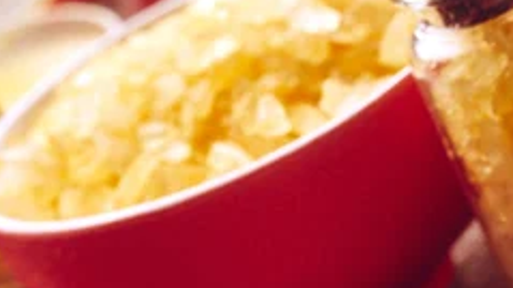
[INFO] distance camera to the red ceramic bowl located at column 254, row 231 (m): 0.34
